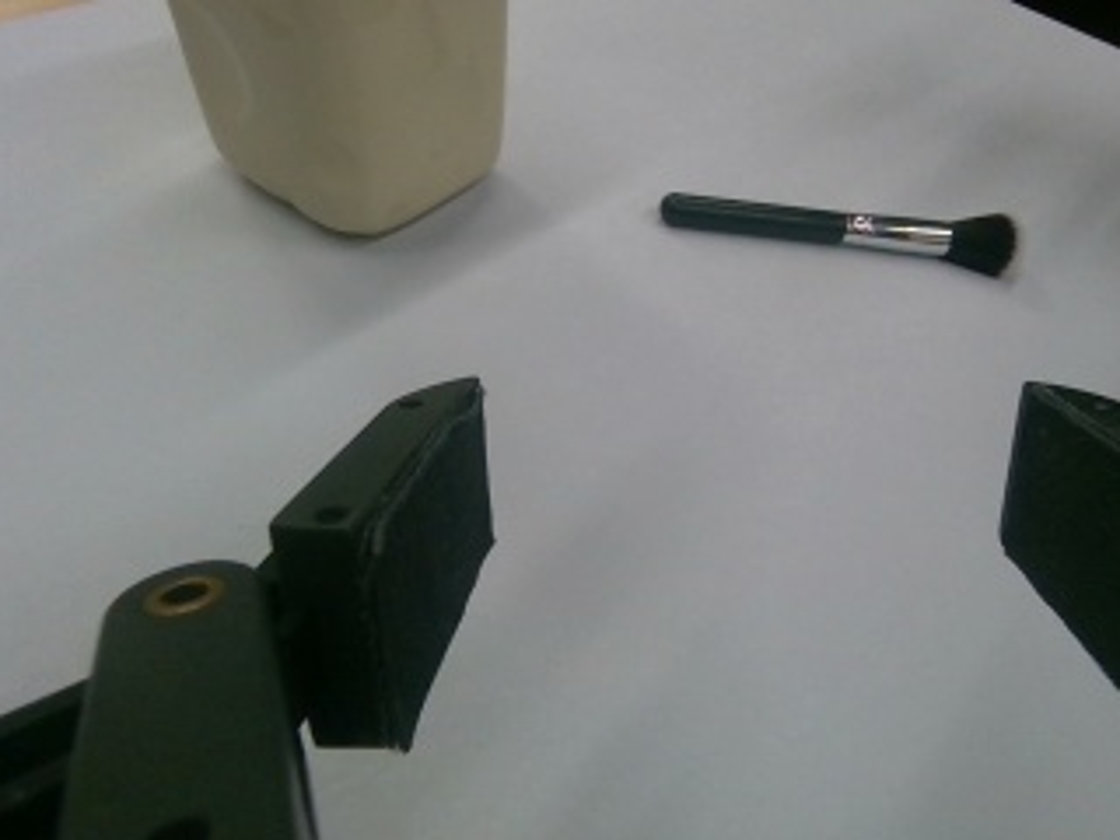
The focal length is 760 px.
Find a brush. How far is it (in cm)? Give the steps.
Position in the image: (841, 229)
Edge pixels: (662, 222), (1018, 246)
Apparent size = √((1018 − 662)² + (246 − 222)²) = 357 px
Physical size ≈ 14.6 cm
Distance = focal length × physical size ÷ apparent size = 760 × 14.6 ÷ 357 = 31.1 cm
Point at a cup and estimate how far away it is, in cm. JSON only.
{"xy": [351, 106], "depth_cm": 21.7}
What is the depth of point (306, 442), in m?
0.207
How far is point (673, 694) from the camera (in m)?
0.183
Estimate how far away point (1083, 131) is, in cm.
41.5
